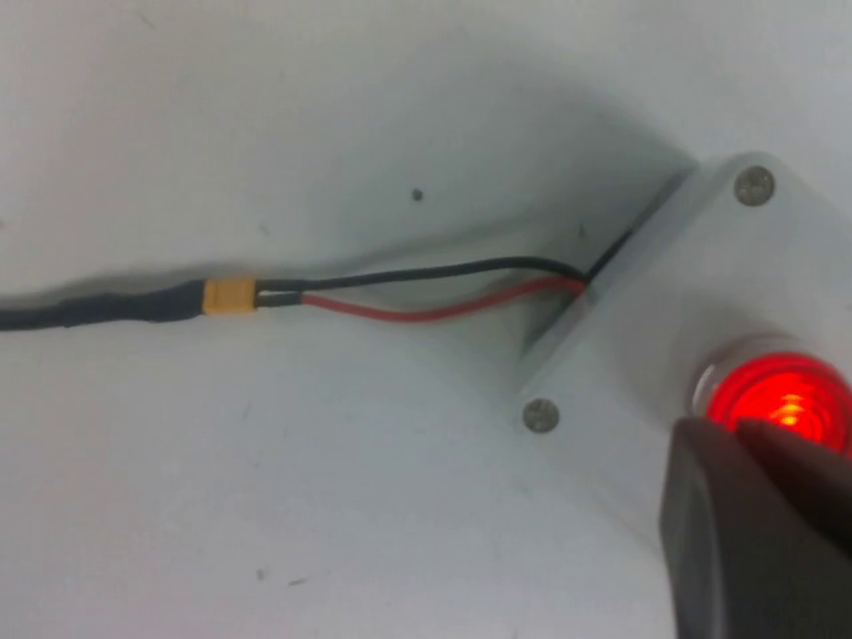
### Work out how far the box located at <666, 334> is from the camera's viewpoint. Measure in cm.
Estimated at 16.1 centimeters.

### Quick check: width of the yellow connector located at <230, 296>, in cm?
Around 1.1 centimeters across.

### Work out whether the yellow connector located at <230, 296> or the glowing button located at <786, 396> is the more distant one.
That's the yellow connector.

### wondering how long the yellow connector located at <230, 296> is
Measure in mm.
Somewhere around 16 millimeters.

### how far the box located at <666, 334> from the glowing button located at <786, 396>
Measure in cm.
roughly 2.5 centimeters

